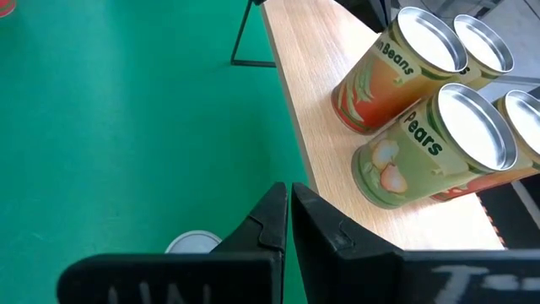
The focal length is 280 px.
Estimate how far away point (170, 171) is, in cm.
34.4
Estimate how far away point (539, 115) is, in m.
0.220
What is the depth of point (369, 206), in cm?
24.6
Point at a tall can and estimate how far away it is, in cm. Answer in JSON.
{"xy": [447, 143], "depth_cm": 17.5}
